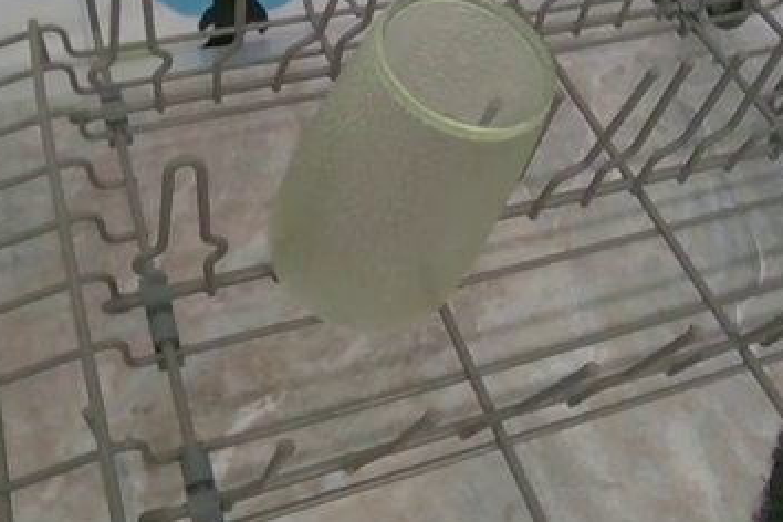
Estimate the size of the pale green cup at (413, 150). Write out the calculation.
Actual size ~ 12.9 cm
Endpoints: (323, 317), (495, 1)
Size in pixels = sqrt((495 - 323)**2 + (317 - 1)**2) = 360 px
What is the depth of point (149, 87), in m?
0.469
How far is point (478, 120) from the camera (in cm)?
26.6
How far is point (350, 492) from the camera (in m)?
0.327
